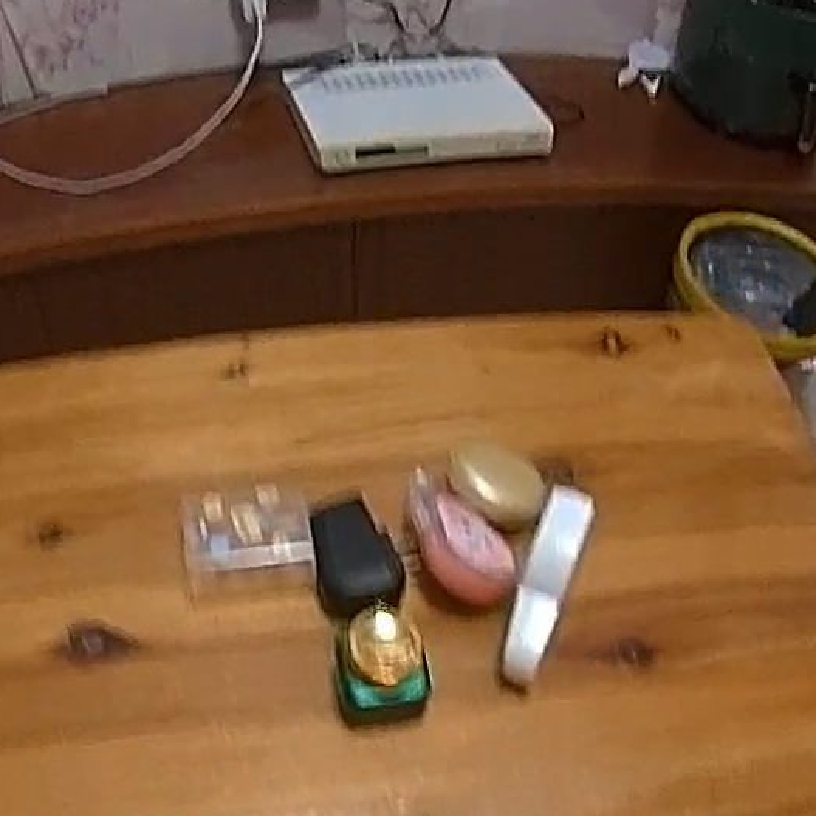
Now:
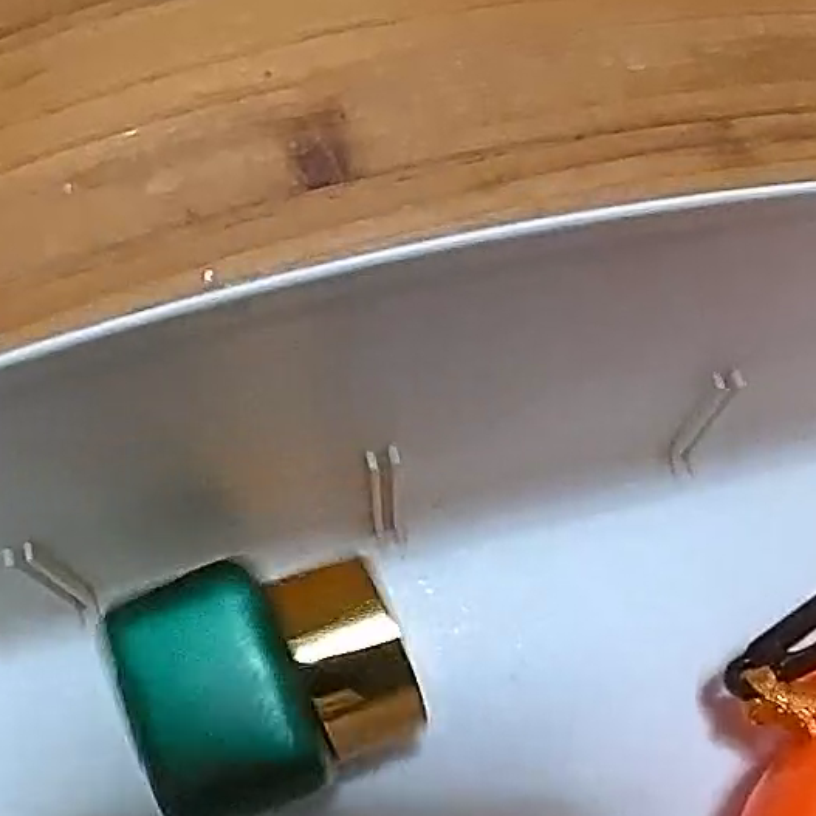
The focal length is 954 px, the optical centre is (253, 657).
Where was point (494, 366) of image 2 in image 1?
out of view
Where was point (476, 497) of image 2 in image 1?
out of view
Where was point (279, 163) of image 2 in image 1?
out of view
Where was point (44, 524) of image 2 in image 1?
out of view
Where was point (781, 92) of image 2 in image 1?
out of view
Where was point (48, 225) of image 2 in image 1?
out of view
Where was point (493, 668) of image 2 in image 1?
out of view
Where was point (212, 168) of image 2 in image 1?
out of view
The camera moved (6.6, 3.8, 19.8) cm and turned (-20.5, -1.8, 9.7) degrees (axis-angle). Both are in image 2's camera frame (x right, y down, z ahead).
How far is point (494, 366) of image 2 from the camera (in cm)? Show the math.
Match in image 1: out of view, so can't triangulate
Estimated depth ≈ 11.8 cm
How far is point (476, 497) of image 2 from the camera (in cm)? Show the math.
Match in image 1: out of view, so can't triangulate
Estimated depth ≈ 16.3 cm
